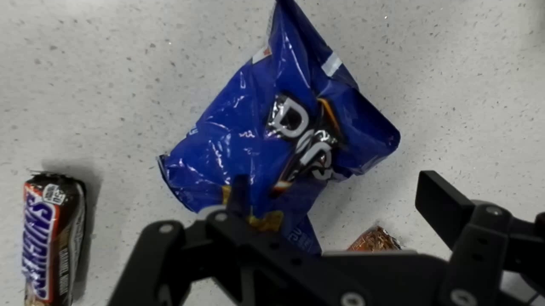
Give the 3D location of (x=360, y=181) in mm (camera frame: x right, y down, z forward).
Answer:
(69, 23, 251)

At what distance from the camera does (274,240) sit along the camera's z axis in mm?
95

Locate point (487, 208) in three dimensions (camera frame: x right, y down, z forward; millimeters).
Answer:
(80, 21, 118)

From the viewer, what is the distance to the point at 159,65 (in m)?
0.181

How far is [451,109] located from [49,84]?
0.268 metres

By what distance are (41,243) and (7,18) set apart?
0.396ft

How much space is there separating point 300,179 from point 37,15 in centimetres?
15.7

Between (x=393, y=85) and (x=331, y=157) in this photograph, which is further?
(x=393, y=85)

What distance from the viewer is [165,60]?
0.181 metres

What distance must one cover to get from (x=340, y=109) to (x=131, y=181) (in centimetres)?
14.5

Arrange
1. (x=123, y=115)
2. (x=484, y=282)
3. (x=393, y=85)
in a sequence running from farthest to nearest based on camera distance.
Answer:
(x=393, y=85), (x=123, y=115), (x=484, y=282)

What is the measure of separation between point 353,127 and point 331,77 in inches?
1.03

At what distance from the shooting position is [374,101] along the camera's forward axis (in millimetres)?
221

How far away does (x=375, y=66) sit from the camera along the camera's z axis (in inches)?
8.25

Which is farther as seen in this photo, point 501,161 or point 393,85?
point 501,161

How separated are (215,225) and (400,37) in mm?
172

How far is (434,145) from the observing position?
0.249 metres

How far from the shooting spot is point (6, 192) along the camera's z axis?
0.635 feet

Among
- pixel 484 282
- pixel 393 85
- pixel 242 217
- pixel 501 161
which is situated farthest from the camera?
pixel 501 161

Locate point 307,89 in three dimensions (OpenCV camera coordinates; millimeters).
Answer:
(15, -30, 145)

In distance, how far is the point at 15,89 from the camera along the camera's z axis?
0.562 ft

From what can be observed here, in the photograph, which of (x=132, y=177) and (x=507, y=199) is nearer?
(x=132, y=177)

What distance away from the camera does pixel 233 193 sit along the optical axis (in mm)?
136
